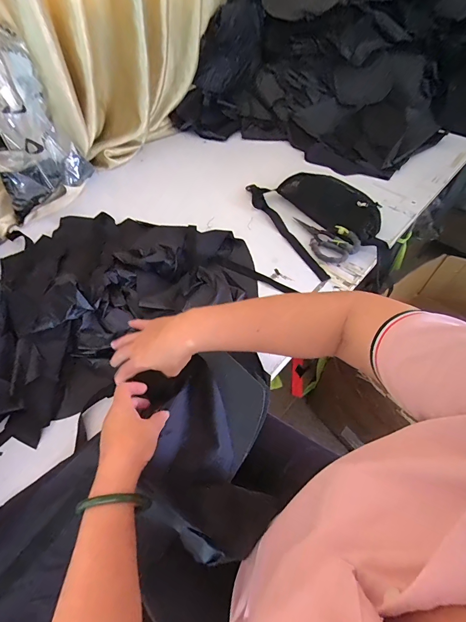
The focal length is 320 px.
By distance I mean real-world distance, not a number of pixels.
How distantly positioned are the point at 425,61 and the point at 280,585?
65.63 inches

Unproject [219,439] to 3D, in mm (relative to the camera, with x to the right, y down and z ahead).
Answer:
(-20, 189, 477)

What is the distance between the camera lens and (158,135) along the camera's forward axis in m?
1.062

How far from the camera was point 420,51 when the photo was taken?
3.757ft

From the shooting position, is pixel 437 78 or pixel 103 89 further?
pixel 437 78

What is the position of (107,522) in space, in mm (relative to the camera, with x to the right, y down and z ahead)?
(-122, 206, 315)

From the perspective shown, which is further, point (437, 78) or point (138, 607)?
point (437, 78)

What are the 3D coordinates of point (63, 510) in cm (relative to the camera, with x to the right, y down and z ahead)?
(-23.9, 28.1, 45.8)

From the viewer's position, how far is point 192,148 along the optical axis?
1.046 meters

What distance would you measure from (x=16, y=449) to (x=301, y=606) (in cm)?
47.5

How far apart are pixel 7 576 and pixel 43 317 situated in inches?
14.23

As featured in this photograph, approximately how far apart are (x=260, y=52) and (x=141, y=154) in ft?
1.785

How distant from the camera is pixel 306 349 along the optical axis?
1.276 feet

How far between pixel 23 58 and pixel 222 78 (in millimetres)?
580

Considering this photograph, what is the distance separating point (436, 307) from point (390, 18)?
937 mm

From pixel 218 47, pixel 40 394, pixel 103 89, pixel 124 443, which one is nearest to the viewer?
pixel 124 443

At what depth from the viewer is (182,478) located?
0.411 meters

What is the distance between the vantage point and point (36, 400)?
0.522m

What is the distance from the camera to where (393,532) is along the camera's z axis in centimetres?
22.3

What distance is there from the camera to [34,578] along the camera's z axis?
413 millimetres

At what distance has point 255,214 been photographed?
83.4cm

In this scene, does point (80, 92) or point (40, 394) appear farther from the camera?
point (80, 92)

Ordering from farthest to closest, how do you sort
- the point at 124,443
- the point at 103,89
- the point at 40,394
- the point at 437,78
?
the point at 437,78
the point at 103,89
the point at 40,394
the point at 124,443
